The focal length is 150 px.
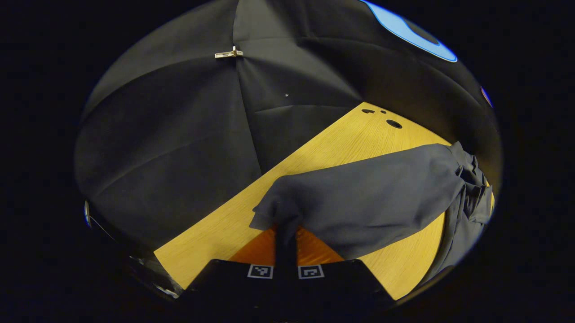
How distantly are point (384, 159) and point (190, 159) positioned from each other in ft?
1.852

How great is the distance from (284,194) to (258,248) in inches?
3.69

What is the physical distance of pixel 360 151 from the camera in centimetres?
26.3

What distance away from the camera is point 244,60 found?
1.226 ft

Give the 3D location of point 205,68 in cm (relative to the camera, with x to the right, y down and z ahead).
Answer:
(-26.8, -35.9, 31.1)

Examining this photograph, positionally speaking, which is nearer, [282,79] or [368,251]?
[368,251]

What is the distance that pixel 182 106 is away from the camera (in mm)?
329

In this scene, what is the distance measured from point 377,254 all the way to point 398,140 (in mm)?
321

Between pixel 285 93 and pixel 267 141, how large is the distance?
0.240 metres

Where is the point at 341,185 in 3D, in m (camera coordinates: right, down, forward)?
(0.075, 0.032, 0.188)

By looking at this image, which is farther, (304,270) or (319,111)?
(319,111)

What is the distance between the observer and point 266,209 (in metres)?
0.165

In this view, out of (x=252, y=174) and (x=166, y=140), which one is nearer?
(x=166, y=140)

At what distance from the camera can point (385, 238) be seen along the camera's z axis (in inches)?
4.69

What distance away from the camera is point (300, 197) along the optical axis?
0.579ft

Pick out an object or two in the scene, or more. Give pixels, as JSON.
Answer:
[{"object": "metal clip", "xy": [228, 54]}]

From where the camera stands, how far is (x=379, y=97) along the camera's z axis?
0.409 meters

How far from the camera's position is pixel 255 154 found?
623 millimetres
